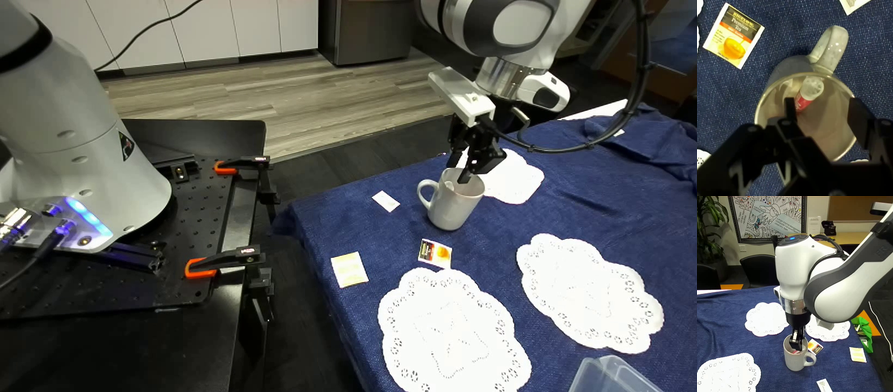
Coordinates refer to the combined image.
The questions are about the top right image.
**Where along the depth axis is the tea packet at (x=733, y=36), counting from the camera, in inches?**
~11in

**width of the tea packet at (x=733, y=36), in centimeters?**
~6cm

